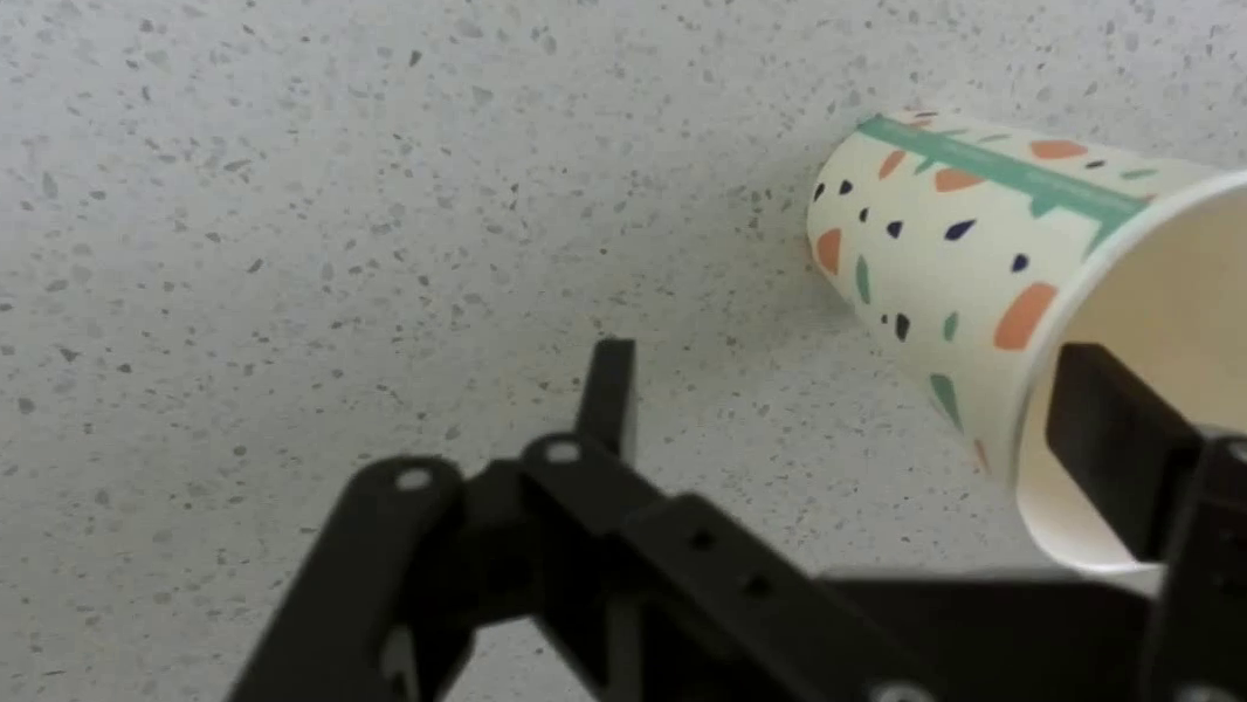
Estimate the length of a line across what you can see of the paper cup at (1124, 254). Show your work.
Real size ≈ 6.9 cm
Opposite edges: (935, 406), (1228, 172)
Size in the image = √((1228 - 935)² + (406 - 172)²) = 375 px
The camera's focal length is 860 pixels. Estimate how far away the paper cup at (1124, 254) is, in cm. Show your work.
Distance from the camera = focal length × real size / size in the image = 860 × 6.9 / 375 = 15.8 cm
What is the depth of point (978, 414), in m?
0.16
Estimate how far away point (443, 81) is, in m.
0.20
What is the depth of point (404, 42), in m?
0.20
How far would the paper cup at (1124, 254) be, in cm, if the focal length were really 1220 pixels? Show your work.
Distance from the camera = focal length × real size / size in the image = 1220 × 6.9 / 375 = 22.4 cm
